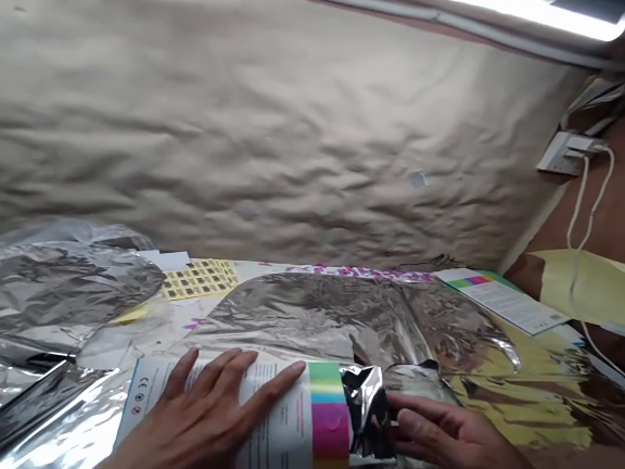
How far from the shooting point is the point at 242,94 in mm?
511

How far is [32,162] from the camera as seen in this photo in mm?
538

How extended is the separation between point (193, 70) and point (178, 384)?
0.51 m

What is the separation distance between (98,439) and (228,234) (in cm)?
43.2

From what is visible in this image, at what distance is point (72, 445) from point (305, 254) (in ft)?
1.64

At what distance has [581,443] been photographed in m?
0.37

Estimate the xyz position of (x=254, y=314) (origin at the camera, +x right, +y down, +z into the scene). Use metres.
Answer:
(-0.092, 0.170, 0.531)

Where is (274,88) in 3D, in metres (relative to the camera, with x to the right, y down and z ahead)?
(-0.053, -0.275, 0.512)

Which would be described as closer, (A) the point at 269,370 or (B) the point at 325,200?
(A) the point at 269,370

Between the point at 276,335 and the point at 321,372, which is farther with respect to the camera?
the point at 276,335

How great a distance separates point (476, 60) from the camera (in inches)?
20.69

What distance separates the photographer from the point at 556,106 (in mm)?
594

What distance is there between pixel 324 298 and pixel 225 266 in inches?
8.35

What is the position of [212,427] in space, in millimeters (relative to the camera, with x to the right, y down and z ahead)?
(-77, 198, 250)

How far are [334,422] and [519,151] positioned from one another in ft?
2.16

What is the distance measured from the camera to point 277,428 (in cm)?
27.5

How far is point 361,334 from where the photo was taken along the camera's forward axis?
0.52 m

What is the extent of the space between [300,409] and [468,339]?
36.5 centimetres

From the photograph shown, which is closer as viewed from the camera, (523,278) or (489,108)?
(489,108)

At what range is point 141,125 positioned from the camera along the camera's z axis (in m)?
0.52

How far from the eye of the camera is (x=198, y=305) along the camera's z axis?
52.6cm

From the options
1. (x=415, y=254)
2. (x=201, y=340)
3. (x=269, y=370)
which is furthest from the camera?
(x=415, y=254)

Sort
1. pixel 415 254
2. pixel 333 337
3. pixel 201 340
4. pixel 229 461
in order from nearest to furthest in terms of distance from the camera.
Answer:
pixel 229 461 → pixel 201 340 → pixel 333 337 → pixel 415 254
